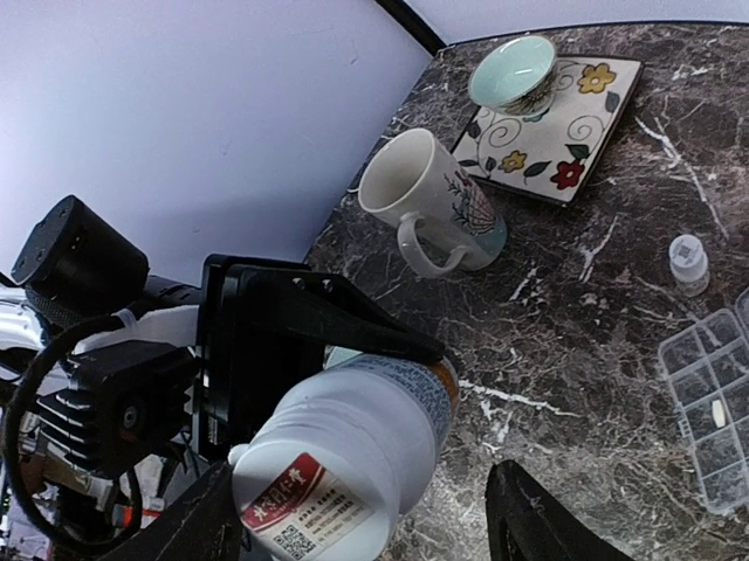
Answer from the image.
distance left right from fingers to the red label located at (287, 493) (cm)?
left: 1.7 centimeters
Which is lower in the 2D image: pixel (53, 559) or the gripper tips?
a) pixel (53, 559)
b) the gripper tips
a
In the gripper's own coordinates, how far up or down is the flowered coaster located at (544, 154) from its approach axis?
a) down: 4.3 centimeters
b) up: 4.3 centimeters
b
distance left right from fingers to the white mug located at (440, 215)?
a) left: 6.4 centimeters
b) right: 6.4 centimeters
b
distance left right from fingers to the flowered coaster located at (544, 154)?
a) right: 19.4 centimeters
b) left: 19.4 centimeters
a
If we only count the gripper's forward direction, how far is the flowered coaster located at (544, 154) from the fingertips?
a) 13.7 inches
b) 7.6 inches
a
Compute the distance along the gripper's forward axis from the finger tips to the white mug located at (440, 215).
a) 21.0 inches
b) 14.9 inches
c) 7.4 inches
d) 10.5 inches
d
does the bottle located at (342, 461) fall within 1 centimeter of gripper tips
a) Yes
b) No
b
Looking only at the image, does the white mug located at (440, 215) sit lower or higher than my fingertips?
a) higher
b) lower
a
